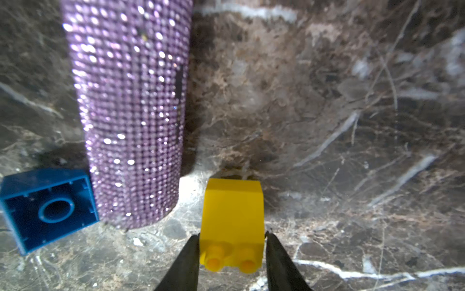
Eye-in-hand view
If a grayscale depth render shows close things white and distant things black, which would be blacker, the yellow brick located at (233,219) or the glittery pink microphone located at (131,109)? the yellow brick
If something is placed just left of the yellow brick located at (233,219) in the picture, is it on the side of the yellow brick located at (233,219) that faces the loose blue brick located at (48,209)? yes
Assuming grippers parked at each side edge of the image and the closer one picks things up, will the right gripper pick up the glittery pink microphone located at (131,109)? no
Applying a synthetic depth-of-field filter focused right near the lens, which would lose less detail, the glittery pink microphone located at (131,109) or the yellow brick located at (233,219)? the glittery pink microphone
If this photo were flipped vertically, top to bottom, would the loose blue brick located at (48,209) be on the left or right side of the glittery pink microphone located at (131,109)? left
